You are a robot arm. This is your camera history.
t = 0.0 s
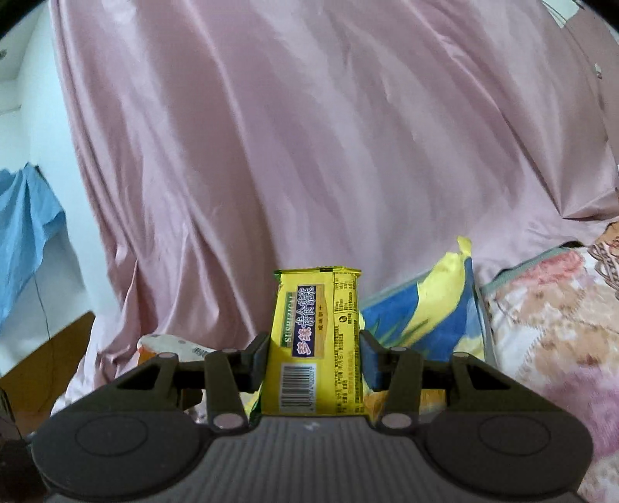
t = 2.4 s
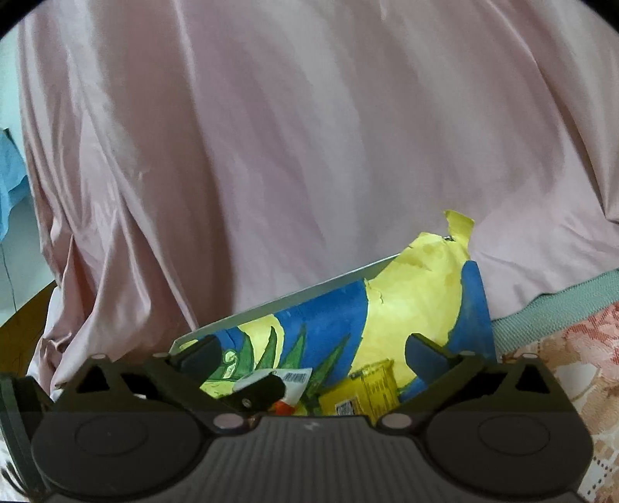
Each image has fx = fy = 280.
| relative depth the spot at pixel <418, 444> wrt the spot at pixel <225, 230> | -40.9 centimetres |
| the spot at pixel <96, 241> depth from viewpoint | 43.5 centimetres |
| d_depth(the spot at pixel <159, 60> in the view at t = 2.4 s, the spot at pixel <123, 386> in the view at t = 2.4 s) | 26.5 centimetres |
